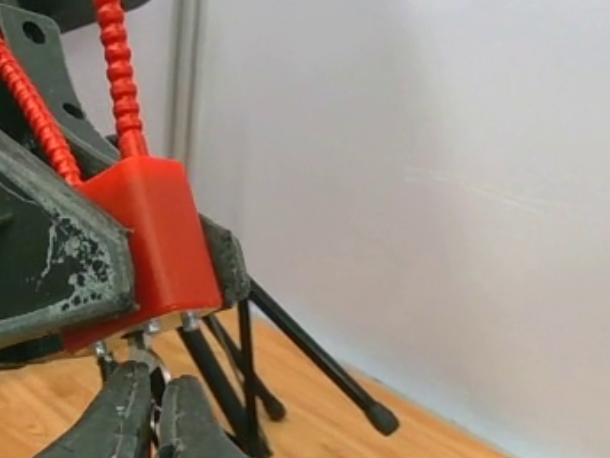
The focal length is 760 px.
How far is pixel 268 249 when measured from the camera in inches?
37.48

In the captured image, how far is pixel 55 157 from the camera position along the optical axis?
0.527ft

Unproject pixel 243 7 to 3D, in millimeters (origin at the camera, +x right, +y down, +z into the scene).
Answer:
(-74, -252, 897)

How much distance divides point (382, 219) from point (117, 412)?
0.736m

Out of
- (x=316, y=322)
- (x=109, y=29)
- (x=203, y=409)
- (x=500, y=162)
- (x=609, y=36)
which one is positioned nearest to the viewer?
(x=203, y=409)

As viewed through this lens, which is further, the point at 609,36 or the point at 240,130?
the point at 240,130

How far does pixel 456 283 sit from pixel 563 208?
13.1 centimetres

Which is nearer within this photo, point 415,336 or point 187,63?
point 415,336

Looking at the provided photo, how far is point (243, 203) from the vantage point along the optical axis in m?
0.962

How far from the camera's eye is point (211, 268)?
5.57 inches

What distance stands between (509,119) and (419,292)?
0.200 m

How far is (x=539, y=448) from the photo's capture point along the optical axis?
2.521ft

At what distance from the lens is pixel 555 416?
0.754 meters

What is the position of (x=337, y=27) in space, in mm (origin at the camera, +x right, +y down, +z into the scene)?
(30, -208, 825)

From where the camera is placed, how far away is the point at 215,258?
14.7 cm

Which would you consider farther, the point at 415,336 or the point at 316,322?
the point at 316,322

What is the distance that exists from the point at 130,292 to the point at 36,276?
0.98 inches

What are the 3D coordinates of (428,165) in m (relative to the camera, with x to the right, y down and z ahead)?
(0.118, -0.061, 0.791)

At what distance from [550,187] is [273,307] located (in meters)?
0.287

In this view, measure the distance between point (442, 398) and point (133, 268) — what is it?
73.6 cm

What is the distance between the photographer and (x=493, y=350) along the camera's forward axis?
30.90 inches

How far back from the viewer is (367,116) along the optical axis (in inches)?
32.41

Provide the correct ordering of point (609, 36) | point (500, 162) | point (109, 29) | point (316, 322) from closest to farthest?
point (109, 29)
point (609, 36)
point (500, 162)
point (316, 322)
